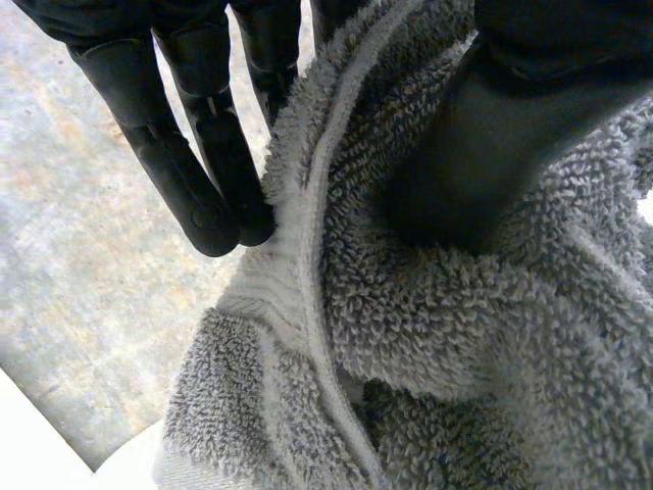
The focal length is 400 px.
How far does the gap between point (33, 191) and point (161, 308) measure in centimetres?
24.2

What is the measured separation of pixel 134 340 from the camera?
0.615 meters

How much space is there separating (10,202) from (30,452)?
1.130ft

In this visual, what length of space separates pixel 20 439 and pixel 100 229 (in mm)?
303

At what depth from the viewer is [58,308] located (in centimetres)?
58.3

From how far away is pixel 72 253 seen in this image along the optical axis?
1.904 ft

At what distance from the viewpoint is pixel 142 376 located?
0.623 m

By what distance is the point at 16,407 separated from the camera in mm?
561

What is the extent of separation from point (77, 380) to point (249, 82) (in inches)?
20.70

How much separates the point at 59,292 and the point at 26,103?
0.267 meters

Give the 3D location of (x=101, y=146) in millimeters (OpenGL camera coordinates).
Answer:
(-327, 148, -576)

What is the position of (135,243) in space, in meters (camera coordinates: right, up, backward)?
(-0.290, 0.007, -0.601)

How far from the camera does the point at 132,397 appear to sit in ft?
2.043

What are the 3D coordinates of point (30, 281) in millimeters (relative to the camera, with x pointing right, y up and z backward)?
(-427, -47, -569)

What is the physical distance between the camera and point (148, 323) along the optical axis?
24.33 inches

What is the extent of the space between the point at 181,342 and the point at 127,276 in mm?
132

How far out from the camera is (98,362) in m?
0.605

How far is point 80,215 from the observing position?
578 millimetres
